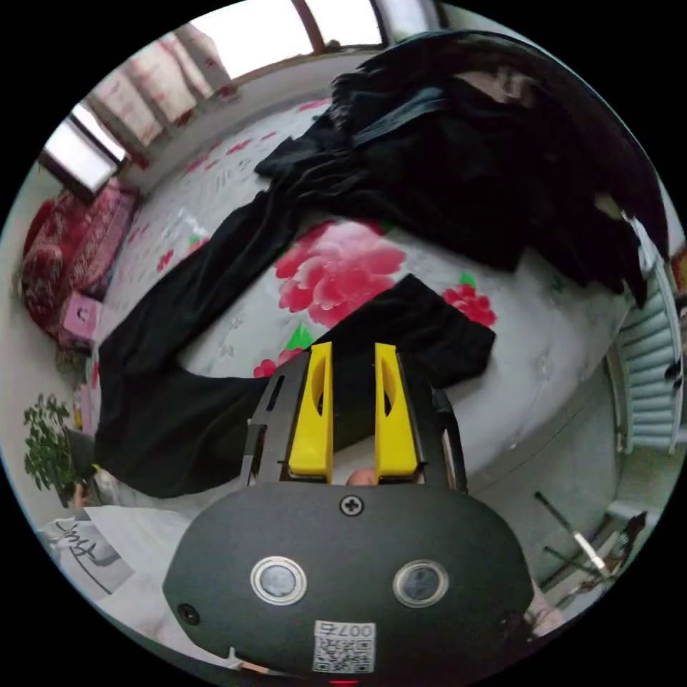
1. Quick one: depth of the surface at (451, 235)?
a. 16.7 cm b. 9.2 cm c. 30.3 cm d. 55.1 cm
c.
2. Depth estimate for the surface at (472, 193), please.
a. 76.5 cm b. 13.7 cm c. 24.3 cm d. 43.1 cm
c.
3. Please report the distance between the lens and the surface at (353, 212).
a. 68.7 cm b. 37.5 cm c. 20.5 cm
b.
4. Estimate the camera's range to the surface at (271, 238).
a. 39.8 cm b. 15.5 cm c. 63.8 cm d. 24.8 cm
a.
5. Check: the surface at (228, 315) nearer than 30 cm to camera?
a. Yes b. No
b.
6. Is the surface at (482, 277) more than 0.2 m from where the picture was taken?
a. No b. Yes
b.
